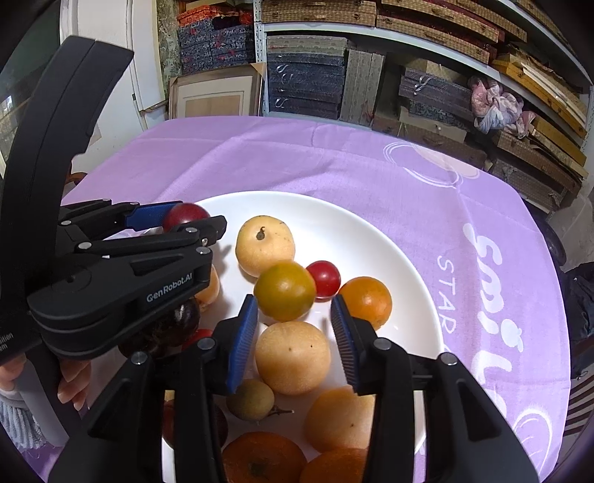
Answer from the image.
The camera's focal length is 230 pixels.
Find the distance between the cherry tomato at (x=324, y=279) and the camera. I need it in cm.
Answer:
15.3 cm.
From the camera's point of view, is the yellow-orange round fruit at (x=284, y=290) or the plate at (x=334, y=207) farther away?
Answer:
The plate.
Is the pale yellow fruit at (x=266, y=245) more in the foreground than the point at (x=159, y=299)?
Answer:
No.
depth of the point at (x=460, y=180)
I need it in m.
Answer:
0.305 m.
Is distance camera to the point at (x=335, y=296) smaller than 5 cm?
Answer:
No.
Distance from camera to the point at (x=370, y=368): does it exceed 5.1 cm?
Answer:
Yes.
